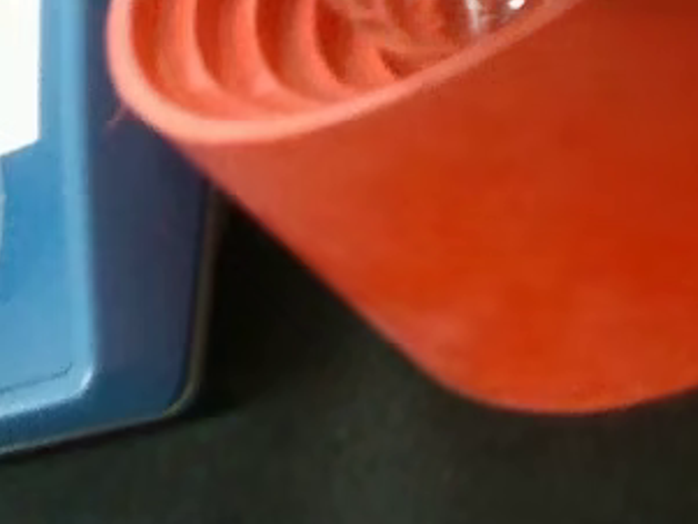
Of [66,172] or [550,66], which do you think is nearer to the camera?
[550,66]

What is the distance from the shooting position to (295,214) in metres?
0.134

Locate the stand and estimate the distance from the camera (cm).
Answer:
(692, 193), 12.2 cm

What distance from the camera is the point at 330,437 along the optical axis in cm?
17.3

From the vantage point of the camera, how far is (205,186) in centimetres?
19.1

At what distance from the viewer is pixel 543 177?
120 millimetres

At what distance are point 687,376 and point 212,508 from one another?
0.220 ft

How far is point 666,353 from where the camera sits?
138 mm

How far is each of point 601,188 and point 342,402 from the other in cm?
6.4

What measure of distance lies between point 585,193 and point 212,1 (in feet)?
0.171

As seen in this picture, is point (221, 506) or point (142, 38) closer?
point (142, 38)

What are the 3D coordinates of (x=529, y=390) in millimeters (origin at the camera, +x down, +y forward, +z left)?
(14, 150, -19)

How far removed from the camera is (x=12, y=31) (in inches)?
7.57

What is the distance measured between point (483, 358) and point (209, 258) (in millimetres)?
55

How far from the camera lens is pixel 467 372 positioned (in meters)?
0.152

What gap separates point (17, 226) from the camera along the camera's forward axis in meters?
0.184

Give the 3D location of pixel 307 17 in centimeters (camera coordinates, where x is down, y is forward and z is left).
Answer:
(-2.6, 15.4, 0.4)

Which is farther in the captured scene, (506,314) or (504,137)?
(506,314)
